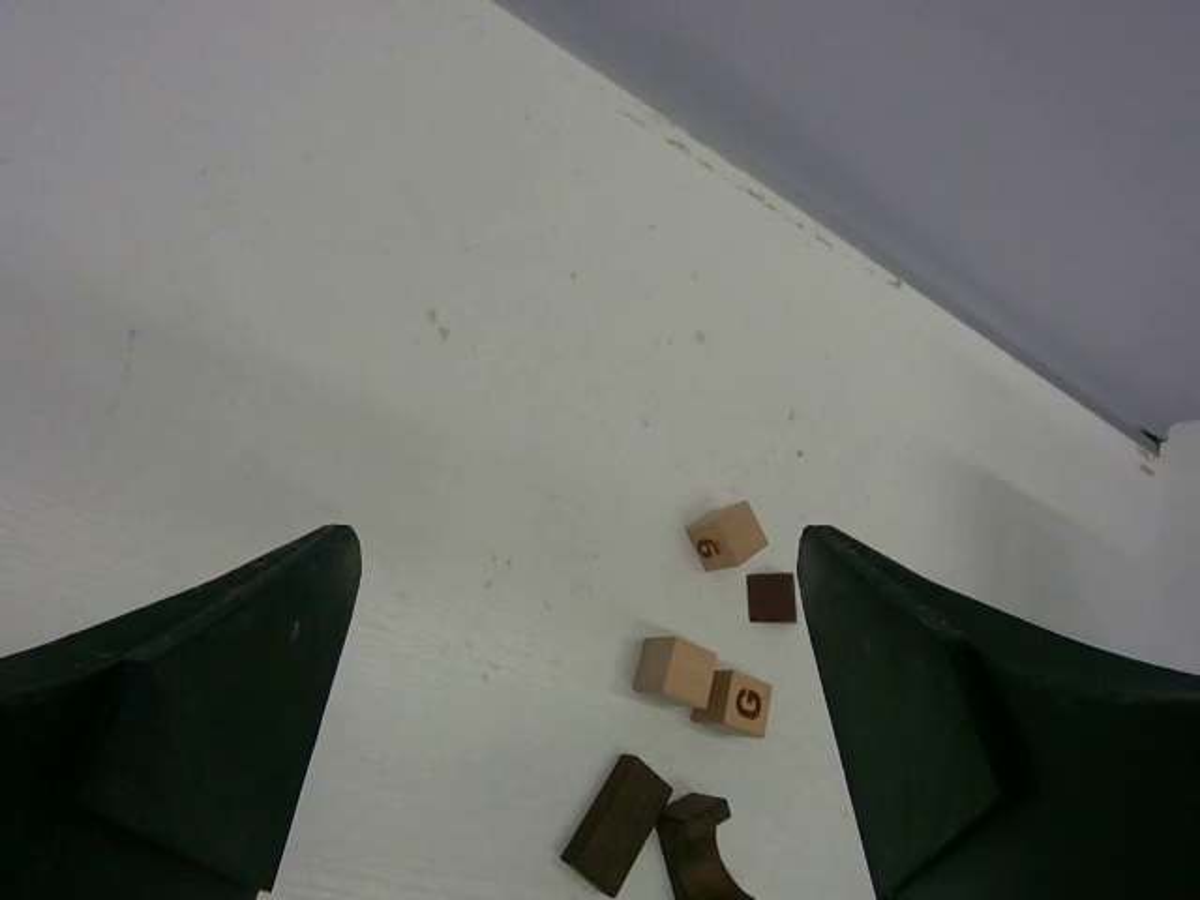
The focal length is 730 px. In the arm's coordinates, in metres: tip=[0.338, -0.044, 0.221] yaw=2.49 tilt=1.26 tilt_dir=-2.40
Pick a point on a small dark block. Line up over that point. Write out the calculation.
Small dark block: pixel (769, 597)
Going straight down, the gripper lands at: (349, 668)
Gap right in the picture ≈ 0.245 m
Gap up in the picture ≈ 0.053 m
Picture right, in the arm's axes = (cos(yaw), sin(yaw)) = (cos(2.49), sin(2.49)) = (-0.795, 0.606)
Picture up, in the arm's axes = (-sin(yaw), cos(yaw)) = (-0.606, -0.795)
Move = gap right × picture right + gap up × picture up = 0.245 × (-0.795, 0.606) + 0.053 × (-0.606, -0.795) = (-0.227, 0.106) m
Target = tip + move = (0.338, -0.044) + (-0.227, 0.106) = (0.111, 0.062) m
Length of the move = √((-0.227)² + 0.106²) = 0.251 m
Already lined up (within 0.02 m)? 0.251 ≥ 0.02, so no
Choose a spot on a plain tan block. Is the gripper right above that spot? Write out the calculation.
Plain tan block: pixel (674, 668)
Going straight down, the gripper lands at: (349, 668)
Gap right in the picture ≈ 0.160 m
Gap up in the picture ≈ 0.005 m
Picture right, in the arm's axes = (cos(yaw), sin(yaw)) = (cos(2.49), sin(2.49)) = (-0.795, 0.606)
Picture up, in the arm's axes = (-sin(yaw), cos(yaw)) = (-0.606, -0.795)
Move = gap right × picture right + gap up × picture up = 0.160 × (-0.795, 0.606) + 0.005 × (-0.606, -0.795) = (-0.130, 0.093) m
Target = tip + move = (0.338, -0.044) + (-0.130, 0.093) = (0.208, 0.049) m
Length of the move = √((-0.130)² + 0.093²) = 0.160 m
Lined up (within 0.02 m)? 0.160 ≥ 0.02, so no
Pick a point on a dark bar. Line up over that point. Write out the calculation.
Dark bar: pixel (617, 850)
Going straight down, the gripper lands at: (349, 668)
Gap right in the picture ≈ 0.136 m
Gap up in the picture ≈ -0.081 m
Picture right, in the arm's axes = (cos(yaw), sin(yaw)) = (cos(2.49), sin(2.49)) = (-0.795, 0.606)
Picture up, in the arm's axes = (-sin(yaw), cos(yaw)) = (-0.606, -0.795)
Move = gap right × picture right + gap up × picture up = 0.136 × (-0.795, 0.606) + (-0.081) × (-0.606, -0.795) = (-0.059, 0.147) m
Target = tip + move = (0.338, -0.044) + (-0.059, 0.147) = (0.279, 0.103) m
Length of the move = √((-0.059)² + 0.147²) = 0.158 m
Already lined up (within 0.02 m)? 0.158 ≥ 0.02, so no
